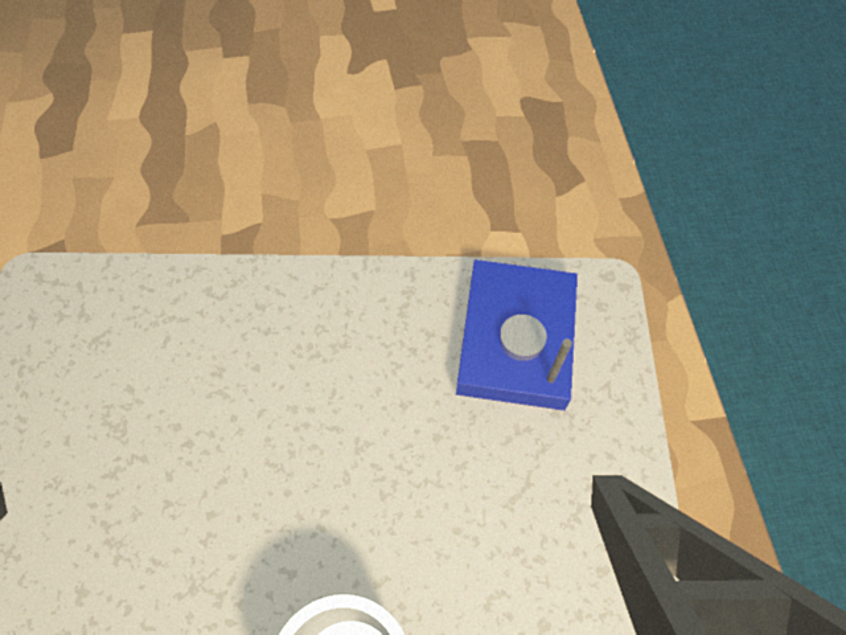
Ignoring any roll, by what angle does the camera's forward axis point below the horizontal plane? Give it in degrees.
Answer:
roughly 62 degrees
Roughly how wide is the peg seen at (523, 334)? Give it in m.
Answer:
roughly 0.027 metres
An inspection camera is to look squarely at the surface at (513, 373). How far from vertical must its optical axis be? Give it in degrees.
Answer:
roughly 0 degrees
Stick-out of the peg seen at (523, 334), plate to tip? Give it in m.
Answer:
roughly 0.007 metres
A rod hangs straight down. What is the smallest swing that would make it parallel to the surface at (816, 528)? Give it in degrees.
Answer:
roughly 90 degrees
